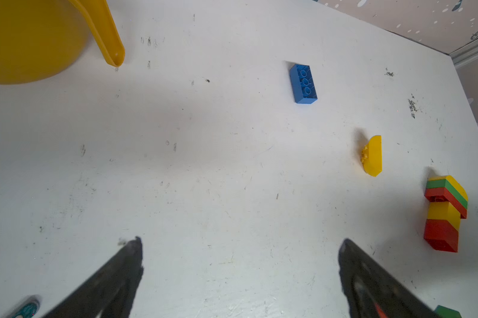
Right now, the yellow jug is 230 millimetres from the gripper tips.
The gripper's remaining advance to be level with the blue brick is 299 millimetres.
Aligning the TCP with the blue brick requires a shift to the right.
